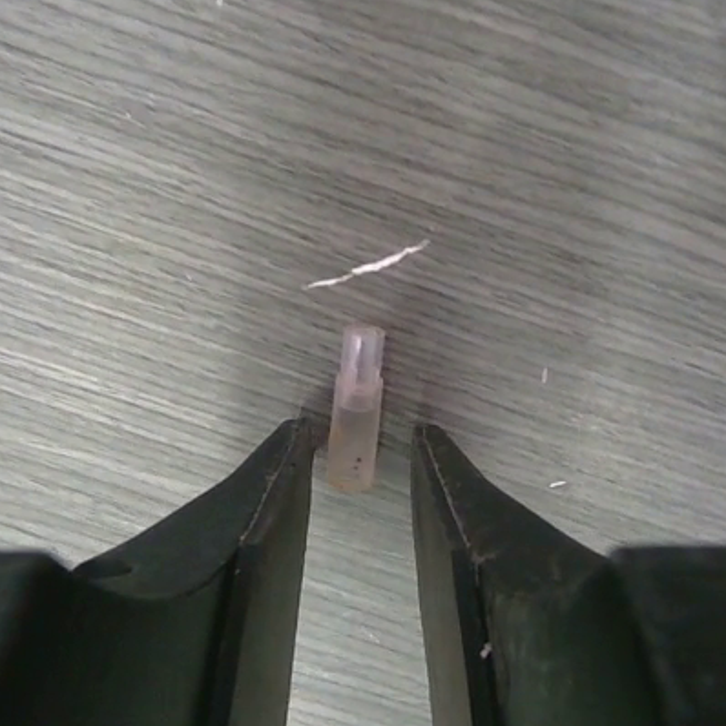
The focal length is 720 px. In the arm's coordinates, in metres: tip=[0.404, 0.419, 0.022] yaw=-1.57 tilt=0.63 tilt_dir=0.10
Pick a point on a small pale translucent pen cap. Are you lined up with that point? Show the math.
Small pale translucent pen cap: at (352, 442)
Going straight down, the gripper lands at: (359, 435)
Error right in the picture ≈ -0.001 m
Error up in the picture ≈ -0.002 m
Picture right, in the arm's axes = (cos(yaw), sin(yaw)) = (cos(-1.57), sin(-1.57)) = (0.001, -1.000)
Picture up, in the arm's axes = (-sin(yaw), cos(yaw)) = (1.000, 0.001)
Move = error right * picture right + error up * picture up = -0.001 * (0.001, -1.000) + (-0.002) * (1.000, 0.001) = (-0.002, 0.001) m
Goal = tip + move = (0.404, 0.419) + (-0.002, 0.001) = (0.402, 0.420) m
Length of the move = sqrt((-0.002)^2 + 0.001^2) = 0.002 m
Lined up (within 0.02 m)? 0.002 < 0.02, so yes
